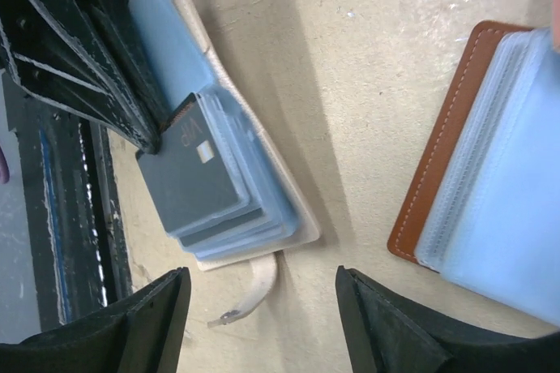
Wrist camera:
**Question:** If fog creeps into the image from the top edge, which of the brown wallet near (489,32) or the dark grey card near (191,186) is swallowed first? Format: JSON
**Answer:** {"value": "the brown wallet"}

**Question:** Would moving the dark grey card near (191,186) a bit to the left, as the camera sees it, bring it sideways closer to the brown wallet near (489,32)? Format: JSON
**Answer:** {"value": "no"}

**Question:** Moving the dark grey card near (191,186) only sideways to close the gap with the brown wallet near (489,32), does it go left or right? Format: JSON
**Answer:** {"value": "right"}

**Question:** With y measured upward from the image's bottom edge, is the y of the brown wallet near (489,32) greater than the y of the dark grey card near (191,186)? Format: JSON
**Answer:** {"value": "yes"}

